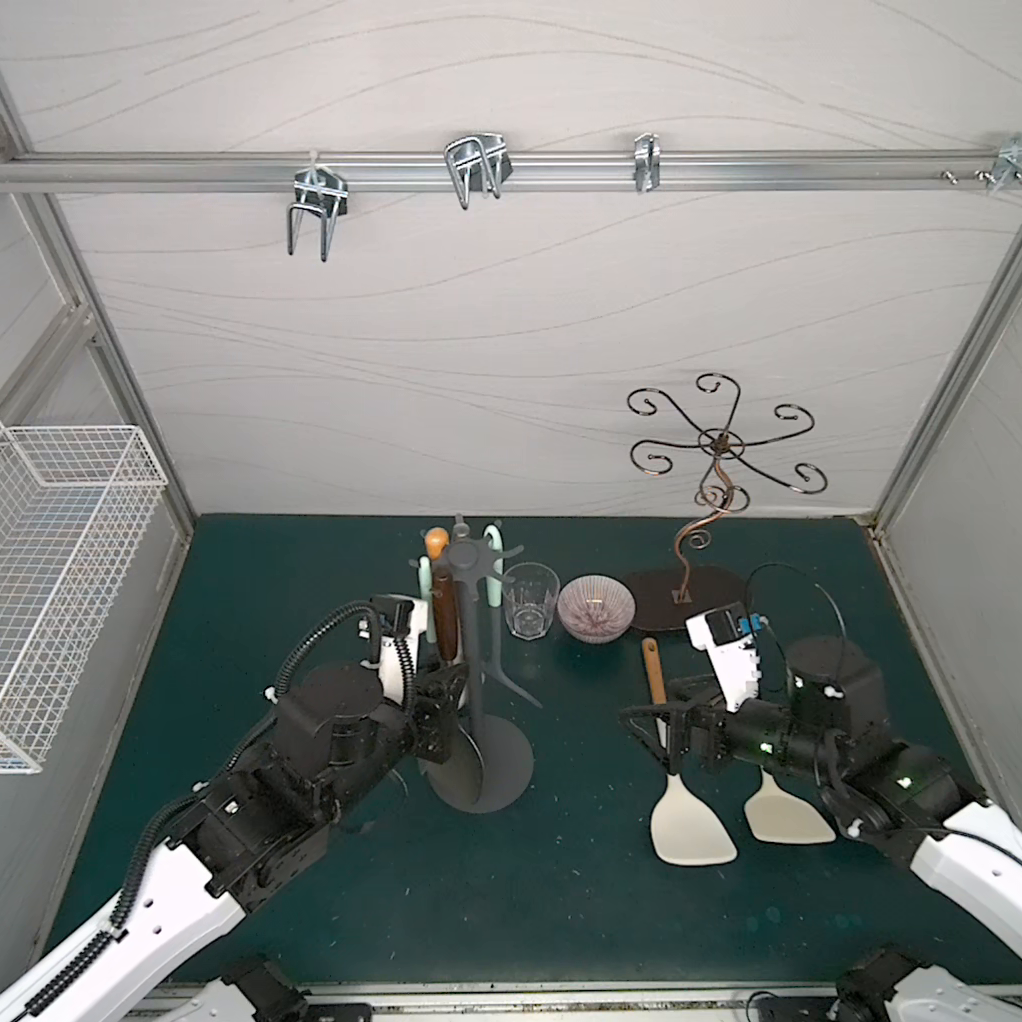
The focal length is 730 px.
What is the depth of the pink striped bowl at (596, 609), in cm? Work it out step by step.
True span ≈ 10.9 cm
Opposite edges: (570, 583), (623, 635)
Span in the image = √((623 − 570)² + (635 − 583)²) = 74 px
Depth = focal length × true span ÷ span in the image = 730 × 10.9 ÷ 74 = 107.5 cm
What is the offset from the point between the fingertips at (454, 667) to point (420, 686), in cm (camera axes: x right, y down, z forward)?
-2.3, 0.7, -8.6
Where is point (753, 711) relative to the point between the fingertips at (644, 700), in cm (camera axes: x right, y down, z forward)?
8.0, -0.4, -9.2
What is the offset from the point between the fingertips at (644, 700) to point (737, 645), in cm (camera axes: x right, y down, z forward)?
6.6, -6.3, -9.2
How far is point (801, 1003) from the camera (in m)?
0.773
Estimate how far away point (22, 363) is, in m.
0.853
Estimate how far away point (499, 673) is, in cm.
83.0
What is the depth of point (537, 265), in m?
0.932
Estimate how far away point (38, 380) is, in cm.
83.4
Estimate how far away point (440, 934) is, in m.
0.820
